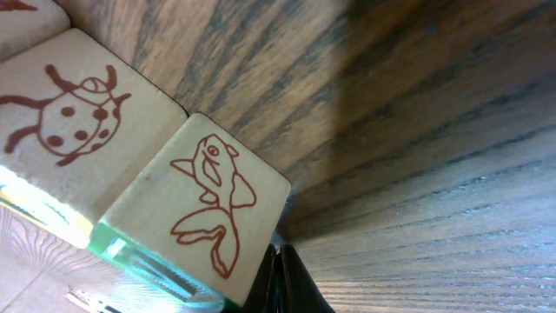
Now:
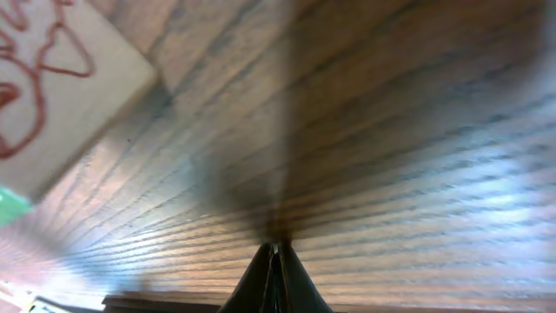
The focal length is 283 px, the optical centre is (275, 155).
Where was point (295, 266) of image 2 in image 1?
on the gripper
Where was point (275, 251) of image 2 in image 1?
on the gripper
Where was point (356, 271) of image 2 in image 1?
out of view
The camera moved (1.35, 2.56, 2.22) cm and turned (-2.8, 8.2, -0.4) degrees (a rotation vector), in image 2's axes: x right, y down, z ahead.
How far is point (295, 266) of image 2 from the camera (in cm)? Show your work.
In image 1: it moves with the camera, so can't triangulate
Estimated depth ≈ 7.4 cm
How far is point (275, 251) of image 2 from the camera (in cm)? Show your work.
In image 1: it moves with the camera, so can't triangulate
Estimated depth ≈ 9.4 cm
